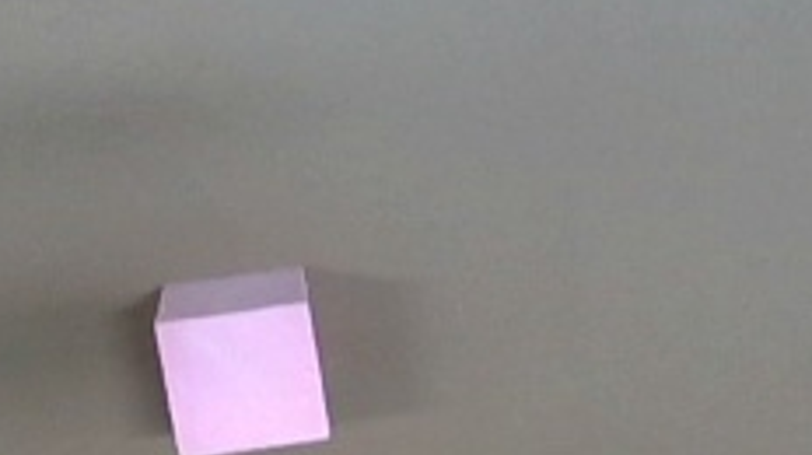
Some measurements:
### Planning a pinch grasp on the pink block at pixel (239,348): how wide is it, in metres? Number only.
0.061

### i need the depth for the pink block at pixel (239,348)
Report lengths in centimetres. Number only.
54.8

